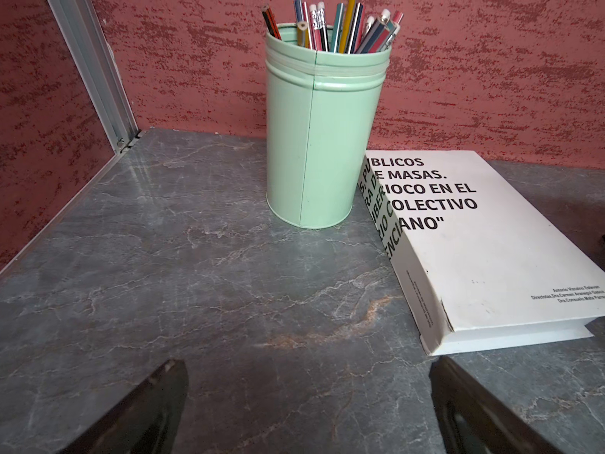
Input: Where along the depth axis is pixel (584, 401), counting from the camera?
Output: ~18.0cm
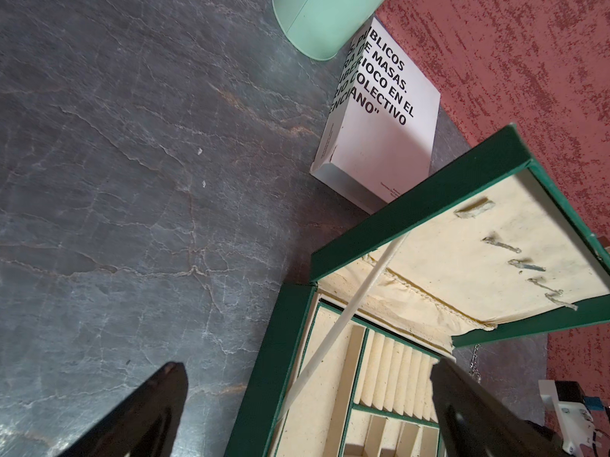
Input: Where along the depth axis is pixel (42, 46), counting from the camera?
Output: ~18.9cm
